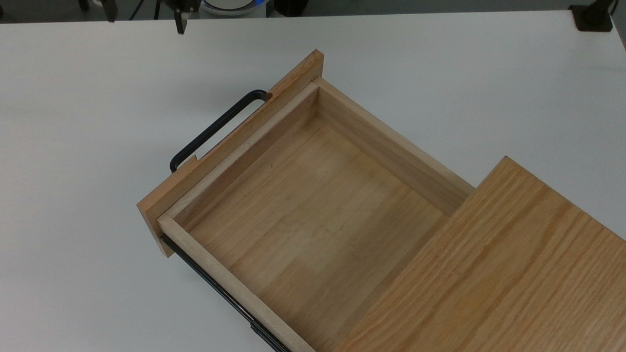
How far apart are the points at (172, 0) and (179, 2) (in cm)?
1.2
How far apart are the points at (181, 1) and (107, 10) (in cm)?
10.3
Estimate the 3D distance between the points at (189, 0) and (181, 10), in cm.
2.3
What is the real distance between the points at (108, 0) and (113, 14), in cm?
2.5
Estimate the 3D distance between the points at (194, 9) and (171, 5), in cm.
2.9
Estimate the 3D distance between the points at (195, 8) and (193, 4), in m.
0.006
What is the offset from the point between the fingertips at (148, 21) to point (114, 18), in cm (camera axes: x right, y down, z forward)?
-4.3, -0.4, -0.3
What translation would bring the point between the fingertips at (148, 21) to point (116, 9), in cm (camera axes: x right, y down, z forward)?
-4.1, -1.5, -0.3
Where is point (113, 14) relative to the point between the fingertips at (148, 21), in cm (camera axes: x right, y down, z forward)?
-4.3, -0.7, -0.5
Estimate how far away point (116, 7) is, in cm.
68.6
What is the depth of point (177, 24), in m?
0.666
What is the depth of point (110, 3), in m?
0.668
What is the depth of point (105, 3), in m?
0.658
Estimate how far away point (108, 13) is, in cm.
67.5
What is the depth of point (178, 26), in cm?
66.9
